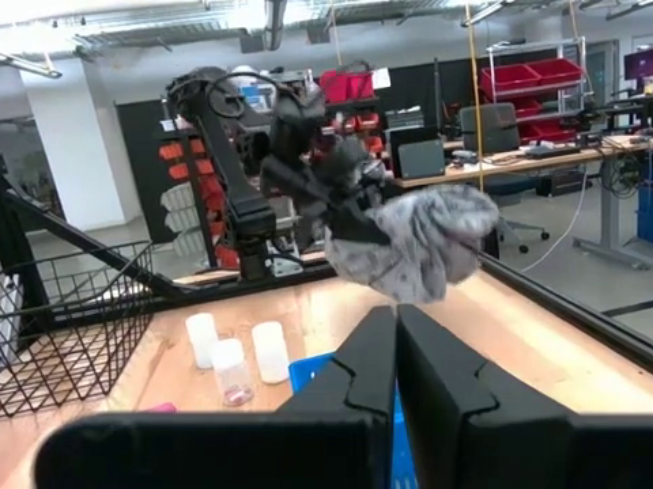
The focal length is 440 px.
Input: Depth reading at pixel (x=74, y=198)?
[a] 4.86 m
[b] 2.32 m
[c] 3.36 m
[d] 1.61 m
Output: a
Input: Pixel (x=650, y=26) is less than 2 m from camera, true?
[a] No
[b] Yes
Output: a
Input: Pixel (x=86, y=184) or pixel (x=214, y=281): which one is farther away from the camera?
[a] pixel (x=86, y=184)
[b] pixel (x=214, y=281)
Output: a
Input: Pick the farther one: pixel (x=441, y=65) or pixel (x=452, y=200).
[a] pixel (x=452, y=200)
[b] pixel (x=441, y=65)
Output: b
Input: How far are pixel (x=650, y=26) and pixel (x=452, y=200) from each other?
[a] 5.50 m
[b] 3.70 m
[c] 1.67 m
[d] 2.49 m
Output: a
